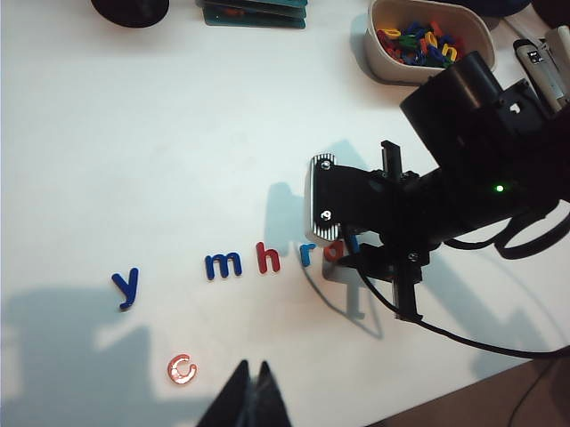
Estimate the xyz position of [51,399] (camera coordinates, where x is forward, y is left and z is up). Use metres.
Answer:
(0.324, 0.193, -0.149)

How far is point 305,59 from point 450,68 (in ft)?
0.95

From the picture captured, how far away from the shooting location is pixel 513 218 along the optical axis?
27.6 cm

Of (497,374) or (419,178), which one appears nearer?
(419,178)

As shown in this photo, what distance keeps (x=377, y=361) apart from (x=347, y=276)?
9.0cm

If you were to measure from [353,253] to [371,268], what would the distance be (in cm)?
2.2

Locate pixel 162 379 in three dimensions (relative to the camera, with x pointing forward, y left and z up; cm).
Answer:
(35.2, 11.3, -14.3)

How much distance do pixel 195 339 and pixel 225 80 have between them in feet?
0.94

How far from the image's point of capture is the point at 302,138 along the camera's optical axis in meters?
0.47

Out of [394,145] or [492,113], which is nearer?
[492,113]

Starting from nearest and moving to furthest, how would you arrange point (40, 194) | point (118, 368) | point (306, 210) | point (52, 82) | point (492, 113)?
point (492, 113), point (306, 210), point (118, 368), point (40, 194), point (52, 82)

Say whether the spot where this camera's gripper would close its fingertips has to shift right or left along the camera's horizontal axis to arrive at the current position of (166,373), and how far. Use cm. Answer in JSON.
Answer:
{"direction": "left", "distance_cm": 10.0}

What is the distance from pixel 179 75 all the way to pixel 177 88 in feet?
0.06

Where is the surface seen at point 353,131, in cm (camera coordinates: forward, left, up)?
(50.0, -7.5, 10.3)

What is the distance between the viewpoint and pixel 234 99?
1.528 ft

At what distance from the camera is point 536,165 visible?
23.9 centimetres

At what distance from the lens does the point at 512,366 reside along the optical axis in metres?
0.46

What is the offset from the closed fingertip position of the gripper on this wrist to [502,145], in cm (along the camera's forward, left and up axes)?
(15.9, -14.0, 8.1)

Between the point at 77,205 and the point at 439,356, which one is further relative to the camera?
the point at 439,356

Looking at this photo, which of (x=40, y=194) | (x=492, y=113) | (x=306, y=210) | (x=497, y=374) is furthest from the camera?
(x=497, y=374)

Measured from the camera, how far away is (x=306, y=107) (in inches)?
19.35

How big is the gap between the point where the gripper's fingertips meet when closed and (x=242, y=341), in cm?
30.0

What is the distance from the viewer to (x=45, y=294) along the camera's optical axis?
1.138 feet

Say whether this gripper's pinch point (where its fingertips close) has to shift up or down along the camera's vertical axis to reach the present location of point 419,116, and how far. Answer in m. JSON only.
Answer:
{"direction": "up", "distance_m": 0.106}

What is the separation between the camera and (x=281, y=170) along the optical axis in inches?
17.83

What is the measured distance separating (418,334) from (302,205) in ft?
0.61

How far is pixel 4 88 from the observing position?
0.39m
